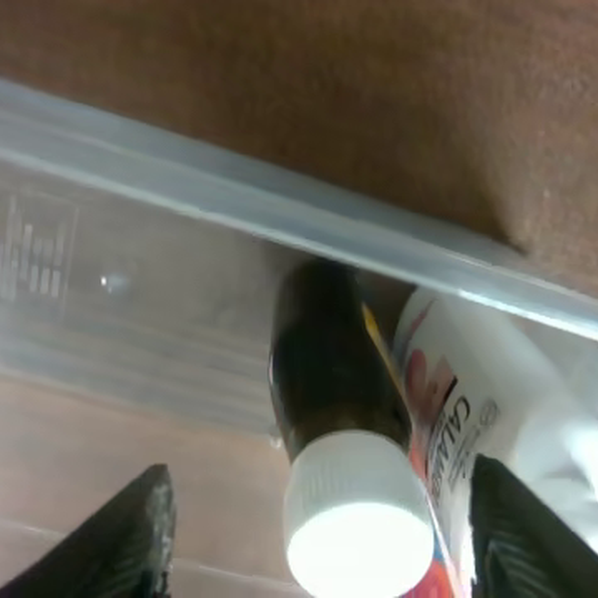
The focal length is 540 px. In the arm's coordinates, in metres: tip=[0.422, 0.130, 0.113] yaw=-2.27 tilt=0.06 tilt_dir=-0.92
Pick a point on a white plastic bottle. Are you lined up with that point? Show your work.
White plastic bottle: at (495, 407)
Spot straight below the gripper: (298, 350)
Offset right in the image: about 0.047 m
Offset up in the image: about -0.003 m
Image right, in the arm's axes = (cos(yaw), sin(yaw)) = (cos(-2.27), sin(-2.27)) = (-0.644, -0.765)
Image up, in the arm's axes = (-sin(yaw), cos(yaw)) = (0.765, -0.644)
Move = offset right * image right + offset up * image up = 0.047 * (-0.644, -0.765) + (-0.003) * (0.765, -0.644) = (-0.033, -0.034) m
Target = tip + move = (0.422, 0.130) + (-0.033, -0.034) = (0.389, 0.096) m
Distance to move = sqrt((-0.033)^2 + (-0.034)^2) = 0.047 m
Lined up (within 0.02 m)? 0.047 >= 0.02, so no
